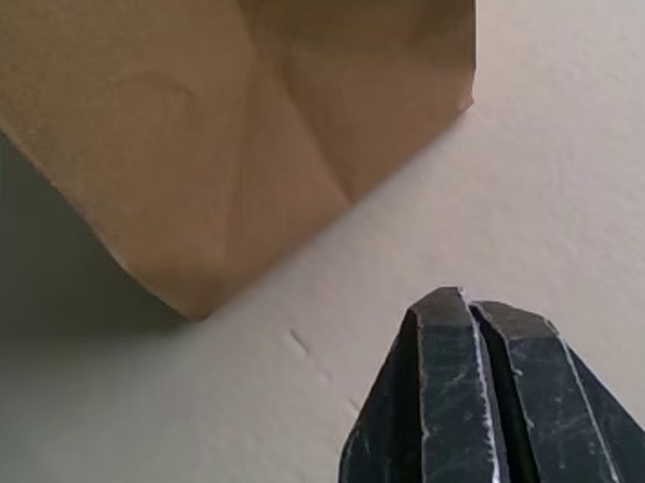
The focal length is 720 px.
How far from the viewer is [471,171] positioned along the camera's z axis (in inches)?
7.16

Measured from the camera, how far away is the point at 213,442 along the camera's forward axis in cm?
16.5

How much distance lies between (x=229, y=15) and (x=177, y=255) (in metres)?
0.05

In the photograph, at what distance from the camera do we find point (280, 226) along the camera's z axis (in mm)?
167

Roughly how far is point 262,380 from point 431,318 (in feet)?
0.31

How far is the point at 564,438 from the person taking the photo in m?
0.06

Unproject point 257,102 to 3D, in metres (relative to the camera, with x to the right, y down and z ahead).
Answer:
(-0.012, -0.026, 0.138)

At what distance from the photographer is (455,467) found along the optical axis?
0.06 metres

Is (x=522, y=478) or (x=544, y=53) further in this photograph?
(x=544, y=53)

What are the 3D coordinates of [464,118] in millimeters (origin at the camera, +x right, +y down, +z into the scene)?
(38, -33, 188)

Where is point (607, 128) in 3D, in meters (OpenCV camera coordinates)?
(0.076, -0.030, 0.184)

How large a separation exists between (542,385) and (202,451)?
112mm

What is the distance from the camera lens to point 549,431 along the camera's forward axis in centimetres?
6.4

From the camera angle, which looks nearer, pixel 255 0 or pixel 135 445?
pixel 255 0

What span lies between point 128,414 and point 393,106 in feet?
0.30

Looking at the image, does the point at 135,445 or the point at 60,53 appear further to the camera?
the point at 135,445

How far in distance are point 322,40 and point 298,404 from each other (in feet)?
0.26

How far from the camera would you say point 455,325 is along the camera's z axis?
3.10 inches

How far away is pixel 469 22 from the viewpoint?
151 millimetres

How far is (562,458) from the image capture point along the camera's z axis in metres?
0.06

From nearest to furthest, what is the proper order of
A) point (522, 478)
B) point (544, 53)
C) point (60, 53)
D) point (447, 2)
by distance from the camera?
point (522, 478)
point (60, 53)
point (447, 2)
point (544, 53)

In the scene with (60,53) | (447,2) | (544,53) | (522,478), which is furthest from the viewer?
(544,53)
